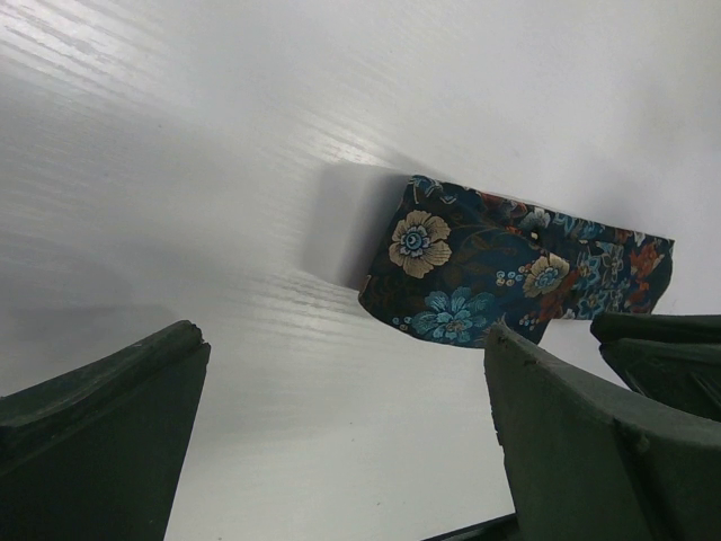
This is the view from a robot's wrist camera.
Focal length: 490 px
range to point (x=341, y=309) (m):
0.213
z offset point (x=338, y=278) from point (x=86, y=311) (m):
0.059
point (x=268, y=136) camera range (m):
0.168
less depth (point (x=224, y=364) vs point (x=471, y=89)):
point (x=224, y=364)
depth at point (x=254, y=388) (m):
0.197
